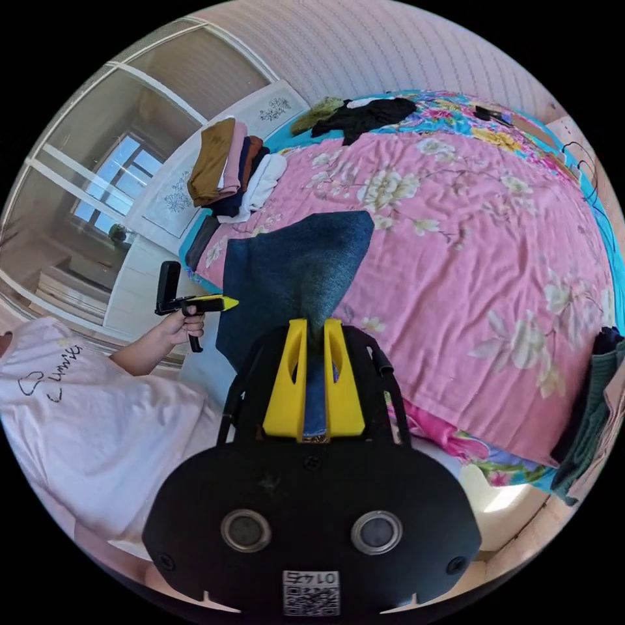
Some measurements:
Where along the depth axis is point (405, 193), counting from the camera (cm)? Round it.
36 centimetres.
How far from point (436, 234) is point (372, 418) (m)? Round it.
0.38 metres.
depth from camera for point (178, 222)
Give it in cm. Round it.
101 centimetres.
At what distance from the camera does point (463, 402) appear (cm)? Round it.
20 centimetres.
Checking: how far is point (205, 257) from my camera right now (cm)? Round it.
79 centimetres.
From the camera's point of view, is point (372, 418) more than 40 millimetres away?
Yes.
